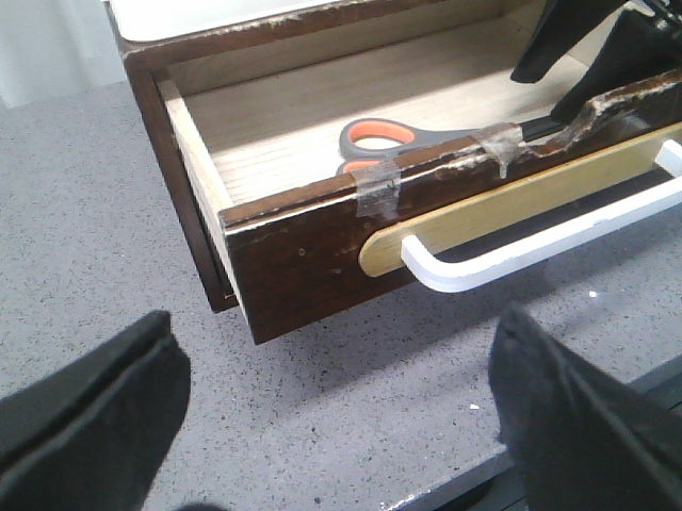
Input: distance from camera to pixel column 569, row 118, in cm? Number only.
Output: 30.8
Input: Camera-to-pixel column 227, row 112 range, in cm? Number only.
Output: 37.2
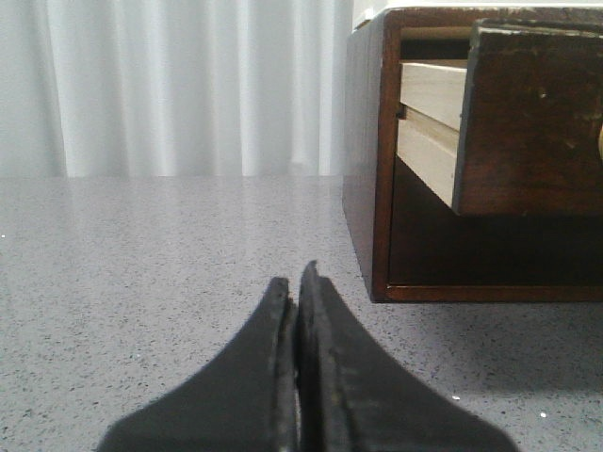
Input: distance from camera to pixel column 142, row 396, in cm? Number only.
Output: 25.6
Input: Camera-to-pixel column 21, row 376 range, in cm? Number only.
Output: 27.4
